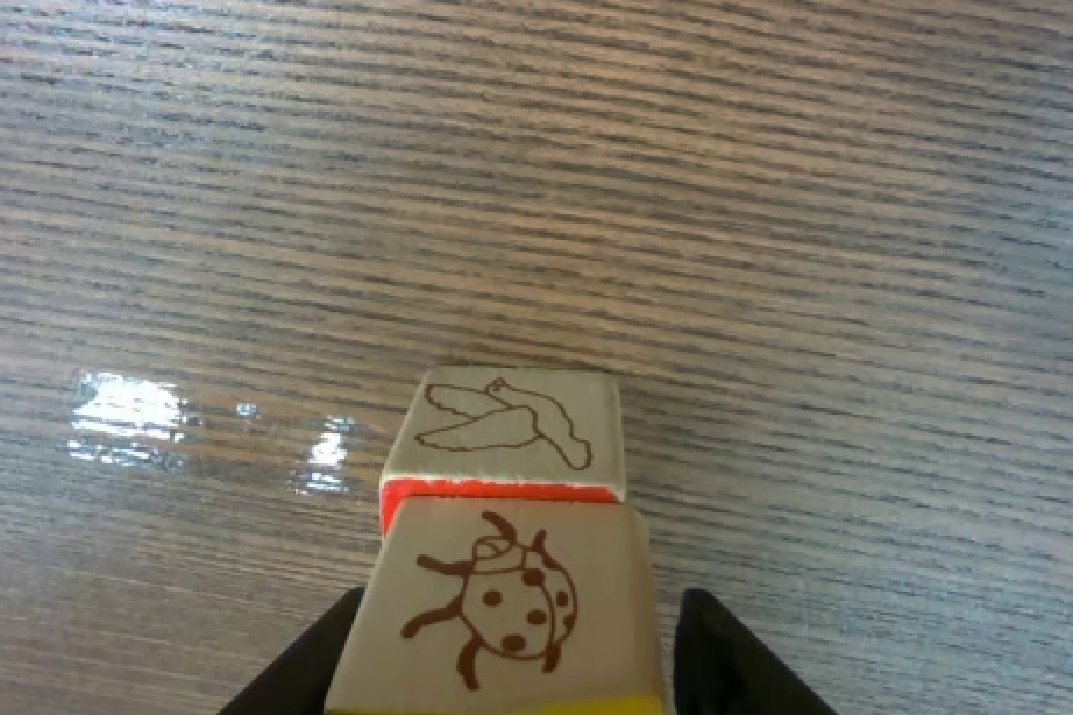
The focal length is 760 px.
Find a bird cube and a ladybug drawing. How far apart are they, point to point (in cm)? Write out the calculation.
Bird cube: pixel (508, 434), depth: about 9.8 cm
Ladybug drawing: pixel (515, 604), depth: about 7.6 cm
Difference across the image: about 1.5 cm
Depth difference = 9.8 - 7.6 = 2.2 cm
Distance = sqrt(difference across the image^2 + depth difference^2) = sqrt(1.5^2 + 2.2^2) = 2.7 cm
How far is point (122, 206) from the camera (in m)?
0.110
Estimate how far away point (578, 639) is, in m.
0.073
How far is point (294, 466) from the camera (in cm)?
12.7
